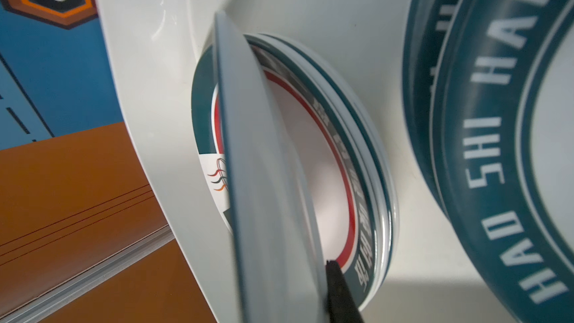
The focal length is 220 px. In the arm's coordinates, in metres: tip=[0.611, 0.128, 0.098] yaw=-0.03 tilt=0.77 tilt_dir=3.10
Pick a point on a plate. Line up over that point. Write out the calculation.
Plate: pixel (532, 119)
Spot straight below the gripper: (355, 221)
Offset right in the image ~ 0.049 m
Offset up in the image ~ 0.062 m
Image right, in the arm's axes = (cos(yaw), sin(yaw)) = (cos(-0.03), sin(-0.03)) = (1.000, -0.030)
Image up, in the arm's axes = (-sin(yaw), cos(yaw)) = (0.030, 1.000)
Move = offset right * image right + offset up * image up = 0.049 * (1.000, -0.030) + 0.062 * (0.030, 1.000) = (0.051, 0.061) m
Target = tip + move = (0.611, 0.128) + (0.051, 0.061) = (0.662, 0.189) m
Length of the move = sqrt(0.051**2 + 0.061**2) = 0.080 m
Lined up to begin with (within 0.02 m)? 0.080 >= 0.02, so no
